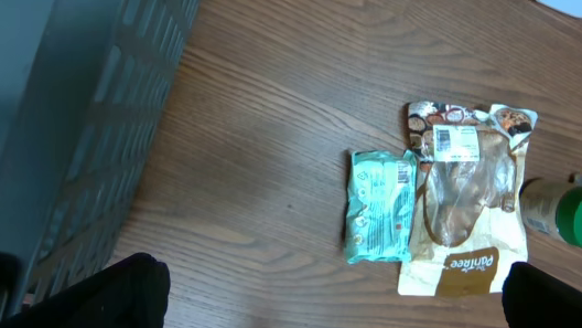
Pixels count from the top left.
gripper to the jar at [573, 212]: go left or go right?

right

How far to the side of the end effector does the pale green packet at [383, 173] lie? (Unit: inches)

right: 2.1 in

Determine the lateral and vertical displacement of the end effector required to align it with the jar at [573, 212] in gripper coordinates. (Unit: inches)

right: 9.7 in / down: 5.8 in

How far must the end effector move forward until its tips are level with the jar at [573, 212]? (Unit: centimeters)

about 23.0 cm

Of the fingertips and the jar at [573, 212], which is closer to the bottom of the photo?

the fingertips

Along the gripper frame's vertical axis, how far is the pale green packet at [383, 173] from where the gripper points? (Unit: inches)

down: 4.7 in

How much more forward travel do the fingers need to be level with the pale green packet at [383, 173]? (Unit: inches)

about 10.3 in

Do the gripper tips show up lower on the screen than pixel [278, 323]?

no

